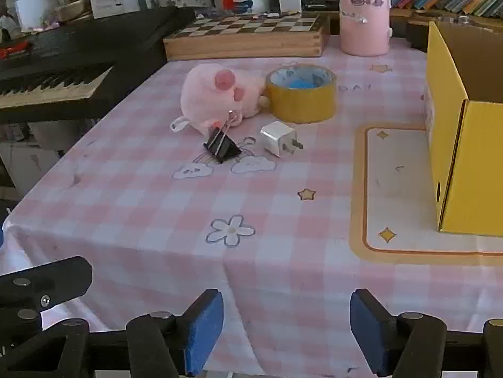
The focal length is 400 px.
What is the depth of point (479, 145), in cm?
24.8
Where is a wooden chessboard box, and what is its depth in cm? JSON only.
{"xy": [244, 33], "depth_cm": 63.9}
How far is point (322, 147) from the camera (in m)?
0.42
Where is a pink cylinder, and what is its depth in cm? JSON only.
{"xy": [363, 6], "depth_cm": 57.6}
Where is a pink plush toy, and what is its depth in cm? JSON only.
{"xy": [213, 94], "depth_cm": 42.0}
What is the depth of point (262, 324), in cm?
34.9
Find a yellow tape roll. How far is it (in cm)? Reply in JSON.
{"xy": [301, 93], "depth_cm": 44.0}
